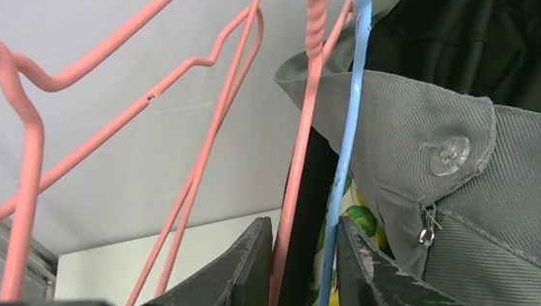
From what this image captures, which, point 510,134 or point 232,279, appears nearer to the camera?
point 232,279

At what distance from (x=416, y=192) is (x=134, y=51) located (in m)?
0.329

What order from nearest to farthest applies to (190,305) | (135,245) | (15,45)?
(190,305)
(15,45)
(135,245)

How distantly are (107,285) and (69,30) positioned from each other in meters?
0.367

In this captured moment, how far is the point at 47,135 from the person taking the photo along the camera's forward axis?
0.466m

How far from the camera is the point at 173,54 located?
1.362 feet

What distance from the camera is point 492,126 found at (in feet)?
0.440

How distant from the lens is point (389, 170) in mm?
164

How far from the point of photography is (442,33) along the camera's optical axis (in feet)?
0.731

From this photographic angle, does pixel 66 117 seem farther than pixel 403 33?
Yes

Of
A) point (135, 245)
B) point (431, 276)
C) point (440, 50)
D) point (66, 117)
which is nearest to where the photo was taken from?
point (431, 276)

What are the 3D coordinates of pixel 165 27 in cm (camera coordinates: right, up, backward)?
(-9.3, 11.2, -39.2)

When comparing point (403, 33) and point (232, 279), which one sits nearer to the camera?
point (232, 279)

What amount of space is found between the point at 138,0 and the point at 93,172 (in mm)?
239

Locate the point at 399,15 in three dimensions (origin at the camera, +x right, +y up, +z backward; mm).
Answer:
(71, 75, -227)

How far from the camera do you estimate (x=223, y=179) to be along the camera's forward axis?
0.572 metres

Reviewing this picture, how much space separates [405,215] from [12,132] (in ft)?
1.421

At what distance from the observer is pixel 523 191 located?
128 mm

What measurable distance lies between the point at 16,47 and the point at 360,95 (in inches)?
13.51

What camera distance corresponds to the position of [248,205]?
62.9cm

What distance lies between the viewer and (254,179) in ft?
1.918

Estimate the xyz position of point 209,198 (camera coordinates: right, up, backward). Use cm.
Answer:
(-8.4, -6.4, -60.0)

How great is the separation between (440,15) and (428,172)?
114mm
